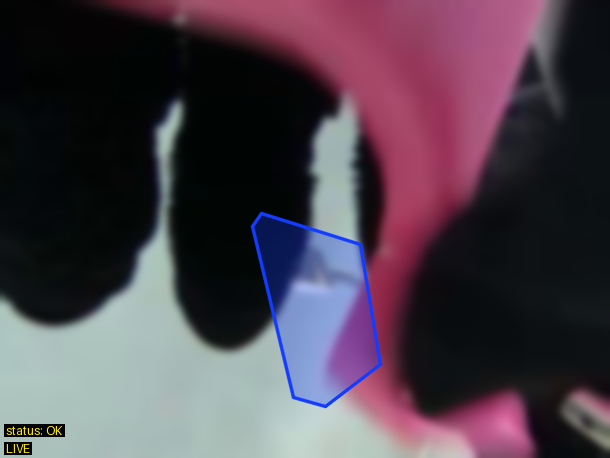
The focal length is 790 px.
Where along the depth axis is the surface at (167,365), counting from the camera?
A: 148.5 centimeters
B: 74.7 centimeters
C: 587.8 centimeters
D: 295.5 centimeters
B
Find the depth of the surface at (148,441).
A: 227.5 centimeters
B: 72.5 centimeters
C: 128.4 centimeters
B
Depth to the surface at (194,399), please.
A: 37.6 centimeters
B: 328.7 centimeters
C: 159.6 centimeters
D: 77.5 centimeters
D
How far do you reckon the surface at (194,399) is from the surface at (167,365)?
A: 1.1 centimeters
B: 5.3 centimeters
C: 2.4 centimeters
B
